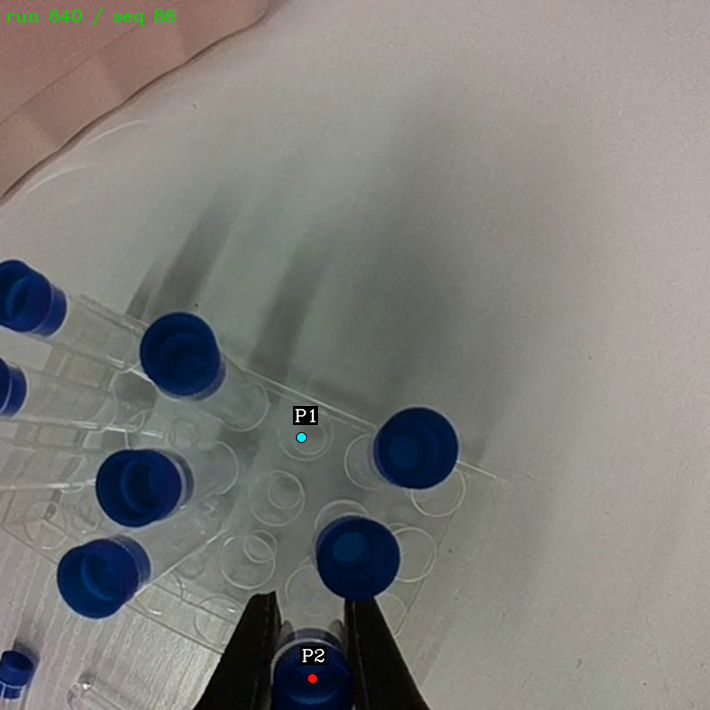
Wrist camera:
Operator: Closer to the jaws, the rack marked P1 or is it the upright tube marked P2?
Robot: upright tube
